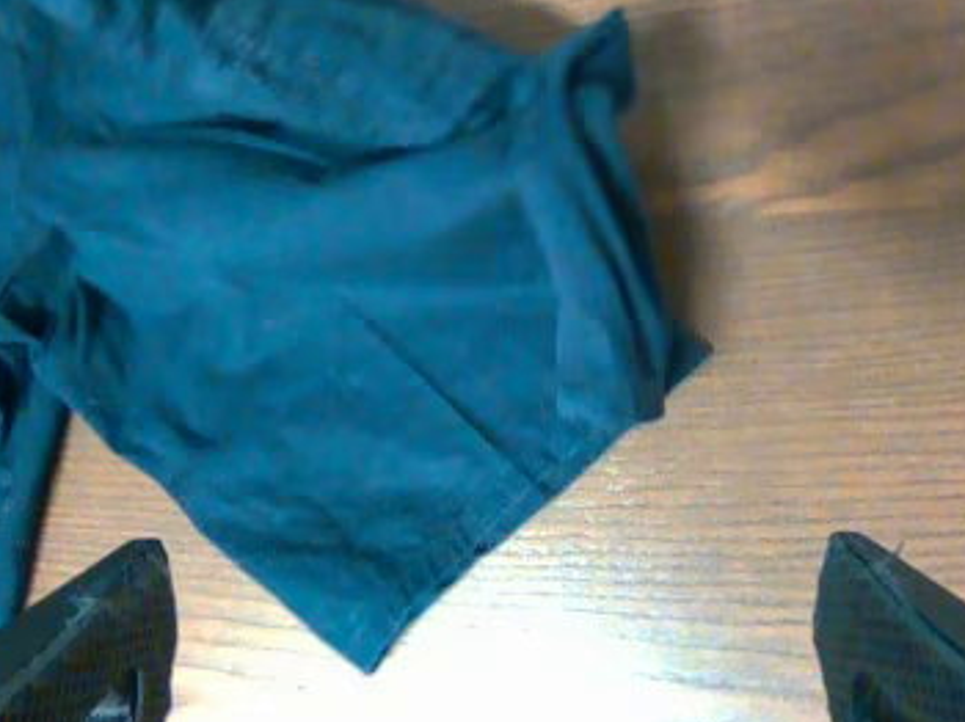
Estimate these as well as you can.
the navy cloth near (x=119, y=174) separation from fingertips:
325 millimeters.
